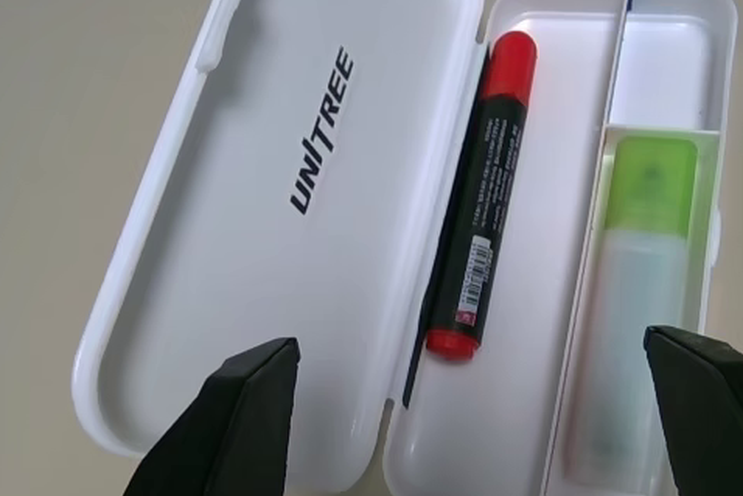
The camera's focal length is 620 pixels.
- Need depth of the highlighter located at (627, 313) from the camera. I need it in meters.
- 0.187 meters
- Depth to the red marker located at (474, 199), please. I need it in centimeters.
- 20.1 centimeters
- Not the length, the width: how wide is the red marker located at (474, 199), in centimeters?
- 1.5 centimeters
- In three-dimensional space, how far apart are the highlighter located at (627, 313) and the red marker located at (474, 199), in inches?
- 2.4 inches
